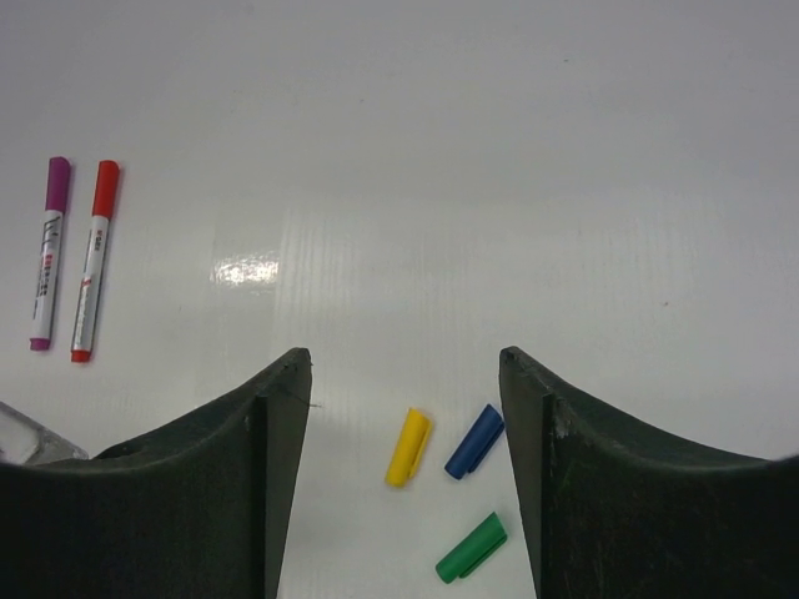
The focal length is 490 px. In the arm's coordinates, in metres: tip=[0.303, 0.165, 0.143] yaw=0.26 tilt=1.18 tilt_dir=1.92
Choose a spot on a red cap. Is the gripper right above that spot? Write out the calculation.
Red cap: at (109, 169)
Spot straight below the gripper: (454, 398)
Offset right in the picture ≈ -0.237 m
Offset up in the picture ≈ 0.161 m
Picture right, in the arm's axes = (cos(yaw), sin(yaw)) = (cos(0.26), sin(0.26)) = (0.966, 0.257)
Picture up, in the arm's axes = (-sin(yaw), cos(yaw)) = (-0.257, 0.966)
Move = offset right × picture right + offset up × picture up = -0.237 × (0.966, 0.257) + 0.161 × (-0.257, 0.966) = (-0.270, 0.095) m
Target = tip + move = (0.303, 0.165) + (-0.270, 0.095) = (0.033, 0.260) m
Distance to move = √((-0.270)² + 0.095²) = 0.286 m
Lined up (within 0.02 m)? 0.286 ≥ 0.02, so no
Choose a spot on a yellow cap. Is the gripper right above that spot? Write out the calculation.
Yellow cap: at (408, 449)
Spot straight below the gripper: (454, 398)
Offset right in the picture ≈ -0.025 m
Offset up in the picture ≈ -0.028 m
Picture right, in the arm's axes = (cos(yaw), sin(yaw)) = (cos(0.26), sin(0.26)) = (0.966, 0.257)
Picture up, in the arm's axes = (-sin(yaw), cos(yaw)) = (-0.257, 0.966)
Move = offset right × picture right + offset up × picture up = -0.025 × (0.966, 0.257) + (-0.028) × (-0.257, 0.966) = (-0.017, -0.033) m
Target = tip + move = (0.303, 0.165) + (-0.017, -0.033) = (0.286, 0.132) m
Distance to move = √((-0.017)² + (-0.033)²) = 0.037 m
Lined up (within 0.02 m)? 0.037 ≥ 0.02, so no
